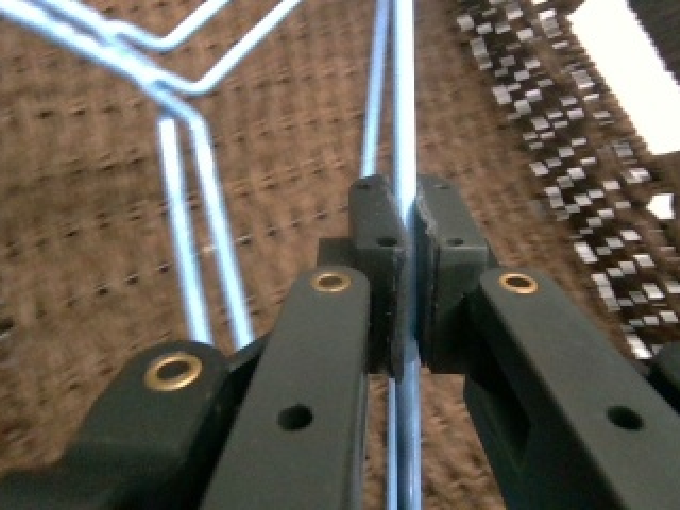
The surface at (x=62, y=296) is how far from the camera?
Around 6.7 inches.
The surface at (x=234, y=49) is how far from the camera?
Around 8.8 inches.
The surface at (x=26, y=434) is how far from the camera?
Around 6.1 inches.
